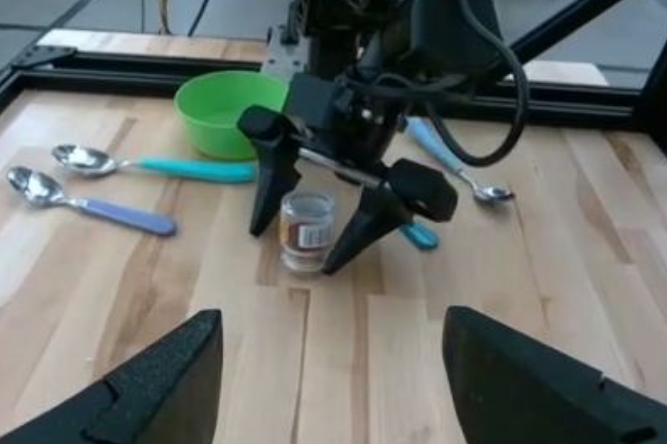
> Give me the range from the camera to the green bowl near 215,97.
58.3 cm.
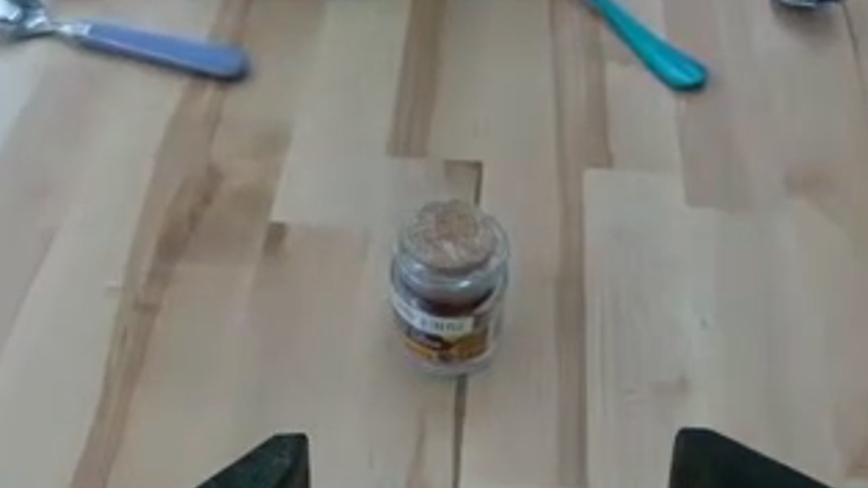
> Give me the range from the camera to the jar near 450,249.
29.1 cm.
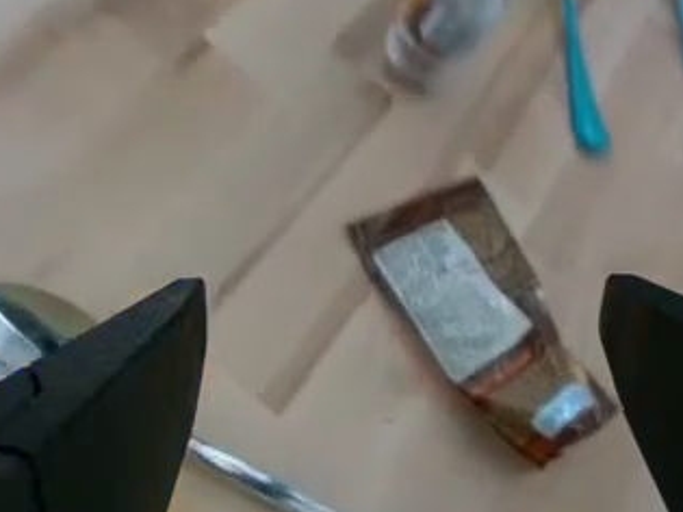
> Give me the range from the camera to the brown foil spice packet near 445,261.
30.9 cm.
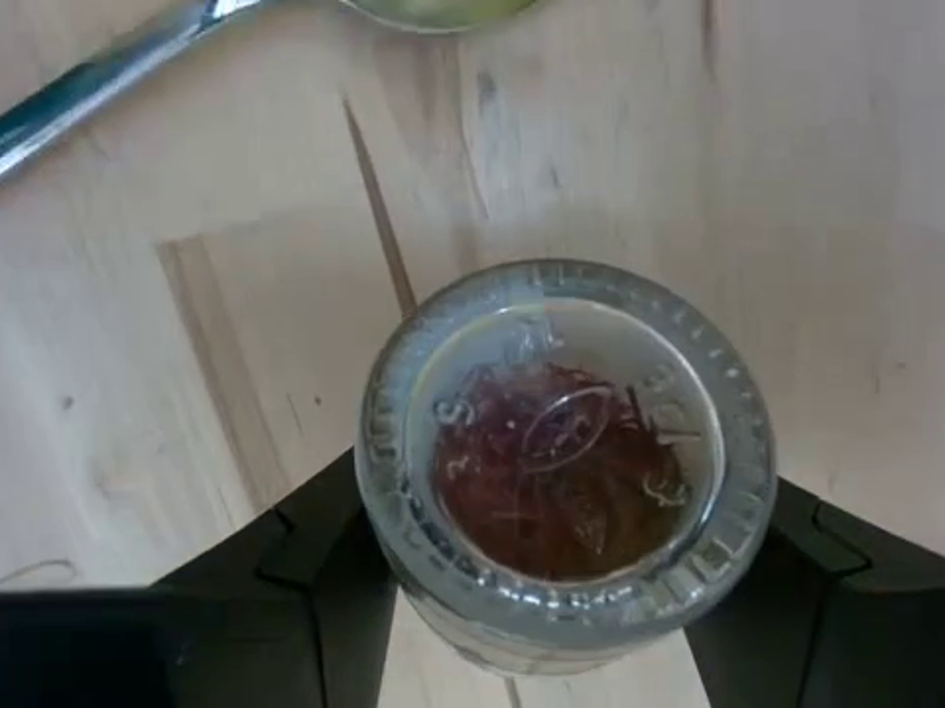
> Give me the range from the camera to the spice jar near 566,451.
7.0 cm.
